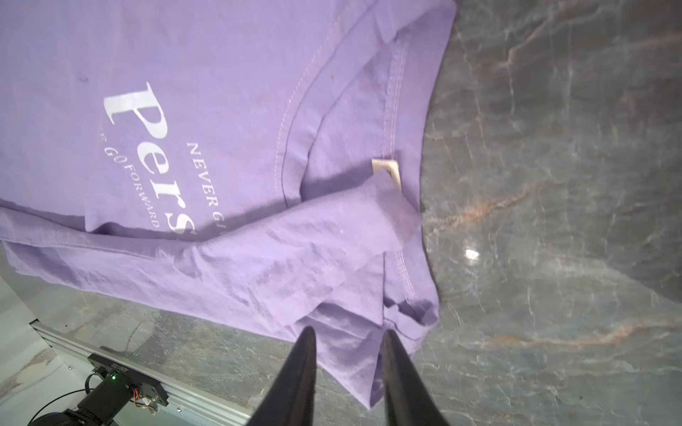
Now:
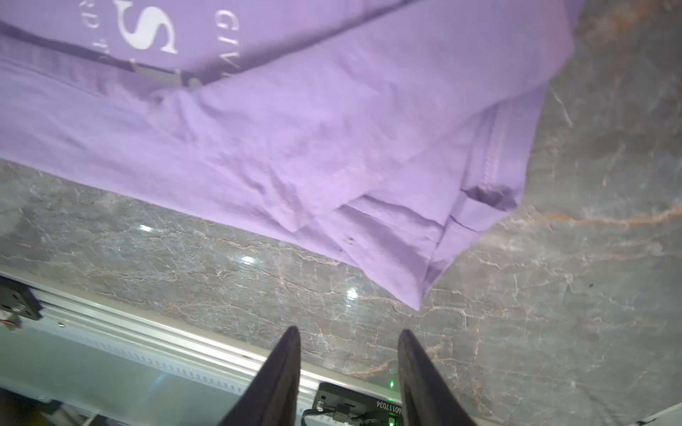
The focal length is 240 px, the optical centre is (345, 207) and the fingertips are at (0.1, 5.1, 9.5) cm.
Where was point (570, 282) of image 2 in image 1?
[556, 393]
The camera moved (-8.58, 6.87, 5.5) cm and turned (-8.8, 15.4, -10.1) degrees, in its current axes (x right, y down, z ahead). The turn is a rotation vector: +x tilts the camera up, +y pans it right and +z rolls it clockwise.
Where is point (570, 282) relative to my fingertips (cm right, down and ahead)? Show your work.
Same point in image 1: (556, 393)
Lens distortion: small
With the camera's turn undone = (556, 393) rotated by (8.8, -15.4, 10.1) degrees = (426, 339)
Disparity in x = 426 - 570 = -144 px
Pixels from centre = 426 - 345 = 81 px
Depth = (focal length * move right - pixels from centre * move ahead) / disparity = (240 * (-8.58) - 81 * 5.5) / (-144) = (-2059.2 - 445.5) / (-144) = -2504.7 / (-144) = 17.4 cm
Right of the camera: about 16.3 cm
Down from the camera: about 5.1 cm
From the fingertips = (right, down, depth) - fingertips = (16.3, 5.1, 17.4) - (0.1, 5.1, 9.5) = (16.2, 0.0, 7.9) cm
Between the fingers? no
